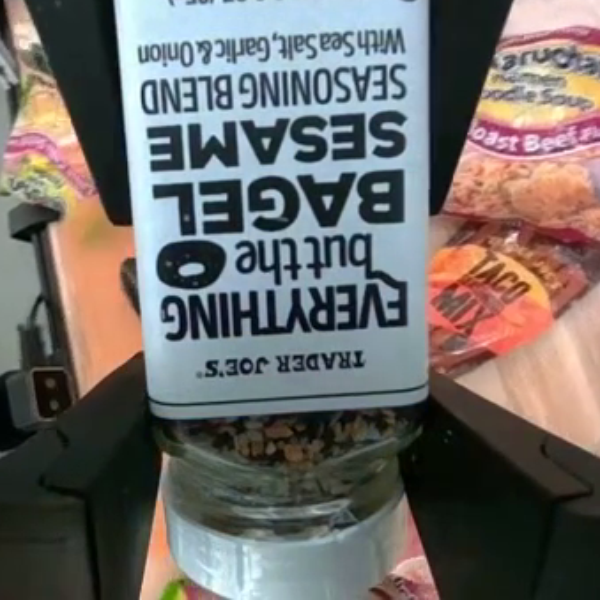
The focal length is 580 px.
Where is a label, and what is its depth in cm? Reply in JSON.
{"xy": [275, 52], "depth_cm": 7.9}
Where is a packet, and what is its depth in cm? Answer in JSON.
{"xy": [586, 89], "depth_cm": 30.7}
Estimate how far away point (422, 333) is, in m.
0.084
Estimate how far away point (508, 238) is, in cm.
35.2
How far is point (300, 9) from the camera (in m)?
0.078
